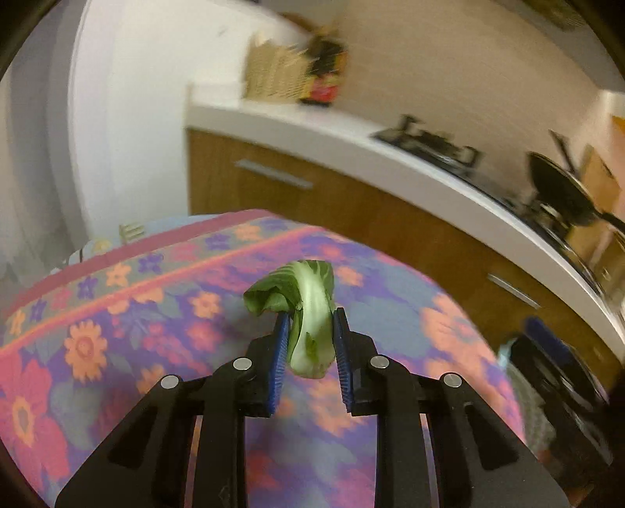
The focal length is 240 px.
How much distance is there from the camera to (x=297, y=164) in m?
0.360

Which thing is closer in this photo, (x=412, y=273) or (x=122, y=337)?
(x=122, y=337)

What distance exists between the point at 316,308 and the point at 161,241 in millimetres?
198

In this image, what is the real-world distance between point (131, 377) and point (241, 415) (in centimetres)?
13.1

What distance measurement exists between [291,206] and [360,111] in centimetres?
60.5

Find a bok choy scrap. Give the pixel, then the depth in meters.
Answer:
(309, 313), 0.115 meters

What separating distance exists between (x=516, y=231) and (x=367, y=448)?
0.344 meters

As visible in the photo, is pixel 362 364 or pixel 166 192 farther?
pixel 166 192

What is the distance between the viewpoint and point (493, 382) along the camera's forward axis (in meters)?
0.183

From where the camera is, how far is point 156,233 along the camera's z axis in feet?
0.750

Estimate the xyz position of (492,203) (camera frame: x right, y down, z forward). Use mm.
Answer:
(304, -93, 315)

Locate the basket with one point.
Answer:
[520,375]

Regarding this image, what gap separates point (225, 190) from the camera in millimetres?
449

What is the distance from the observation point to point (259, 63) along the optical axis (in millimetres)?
401

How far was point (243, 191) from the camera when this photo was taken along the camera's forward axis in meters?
0.433

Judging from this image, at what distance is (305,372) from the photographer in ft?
0.357

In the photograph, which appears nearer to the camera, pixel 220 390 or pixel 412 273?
pixel 220 390

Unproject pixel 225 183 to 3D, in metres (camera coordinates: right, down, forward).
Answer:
(-0.173, -0.149, 0.438)

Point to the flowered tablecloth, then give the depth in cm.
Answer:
(117,313), 15.2 cm

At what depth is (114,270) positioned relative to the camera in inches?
7.01
